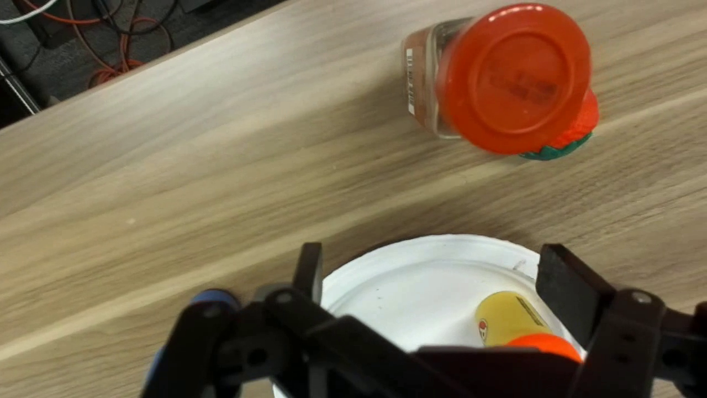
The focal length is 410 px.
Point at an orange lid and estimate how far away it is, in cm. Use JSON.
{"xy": [514, 72], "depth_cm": 11.9}
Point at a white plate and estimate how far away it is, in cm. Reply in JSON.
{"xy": [413, 288], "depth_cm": 26.4}
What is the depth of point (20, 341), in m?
0.275
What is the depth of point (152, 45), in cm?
119.4
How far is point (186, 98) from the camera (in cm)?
22.4
